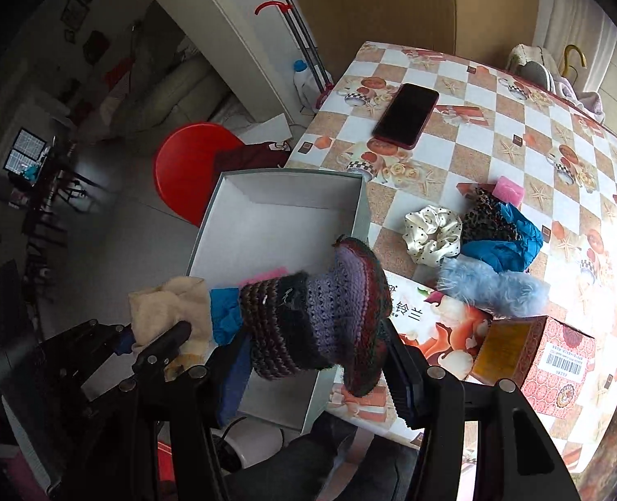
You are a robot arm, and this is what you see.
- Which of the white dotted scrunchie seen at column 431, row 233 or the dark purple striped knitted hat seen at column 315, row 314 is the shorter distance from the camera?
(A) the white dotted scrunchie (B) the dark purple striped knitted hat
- B
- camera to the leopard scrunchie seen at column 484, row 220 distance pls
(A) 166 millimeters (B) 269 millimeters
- B
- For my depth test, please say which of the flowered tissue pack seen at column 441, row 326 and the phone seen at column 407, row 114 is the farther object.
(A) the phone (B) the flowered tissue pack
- A
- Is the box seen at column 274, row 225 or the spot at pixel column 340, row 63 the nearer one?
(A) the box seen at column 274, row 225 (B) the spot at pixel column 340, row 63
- A
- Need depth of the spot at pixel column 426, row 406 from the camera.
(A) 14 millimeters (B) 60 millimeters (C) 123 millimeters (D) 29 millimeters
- B
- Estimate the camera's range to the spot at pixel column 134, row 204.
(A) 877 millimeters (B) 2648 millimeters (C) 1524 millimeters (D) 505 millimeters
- C
